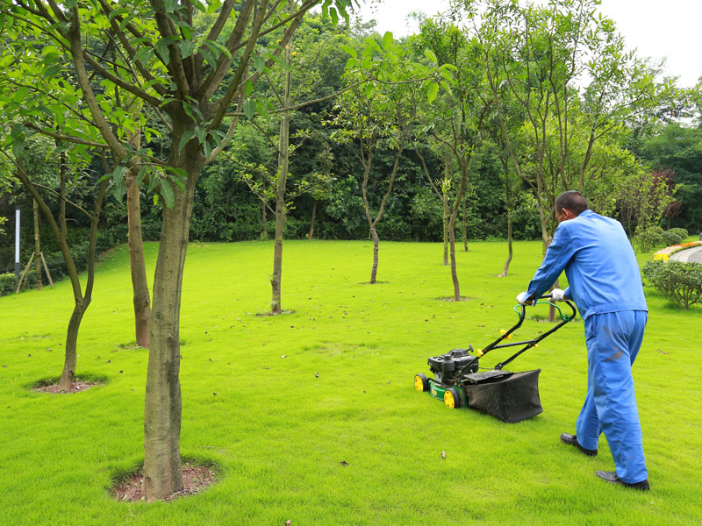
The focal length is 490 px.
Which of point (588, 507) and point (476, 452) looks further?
point (476, 452)

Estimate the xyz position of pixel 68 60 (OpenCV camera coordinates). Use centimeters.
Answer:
(-235, -168, 410)

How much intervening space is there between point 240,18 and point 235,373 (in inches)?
181

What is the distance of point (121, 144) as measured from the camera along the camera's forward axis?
312 centimetres

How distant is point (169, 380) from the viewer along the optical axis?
134 inches

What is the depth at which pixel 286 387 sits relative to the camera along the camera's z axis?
19.6 feet

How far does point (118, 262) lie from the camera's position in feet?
83.0

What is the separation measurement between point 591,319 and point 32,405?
18.9ft

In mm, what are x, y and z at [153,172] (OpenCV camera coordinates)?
(-1072, -492, 2666)

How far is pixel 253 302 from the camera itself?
43.3 feet

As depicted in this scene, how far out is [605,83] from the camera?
9297 millimetres

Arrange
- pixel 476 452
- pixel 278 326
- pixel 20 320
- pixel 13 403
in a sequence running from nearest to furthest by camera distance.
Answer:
1. pixel 476 452
2. pixel 13 403
3. pixel 278 326
4. pixel 20 320

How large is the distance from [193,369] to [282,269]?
1331 centimetres

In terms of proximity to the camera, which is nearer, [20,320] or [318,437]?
[318,437]

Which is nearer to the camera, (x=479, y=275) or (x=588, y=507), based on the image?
(x=588, y=507)

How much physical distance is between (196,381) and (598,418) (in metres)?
4.59

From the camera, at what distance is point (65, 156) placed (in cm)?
587

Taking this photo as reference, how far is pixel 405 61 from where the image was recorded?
142 inches

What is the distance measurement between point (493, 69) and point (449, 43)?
3.87 ft

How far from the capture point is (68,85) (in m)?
4.01

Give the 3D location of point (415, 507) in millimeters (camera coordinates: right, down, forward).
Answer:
(432, 1637, 3299)

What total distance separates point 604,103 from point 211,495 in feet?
31.4

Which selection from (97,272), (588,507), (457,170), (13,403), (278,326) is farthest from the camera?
(457,170)
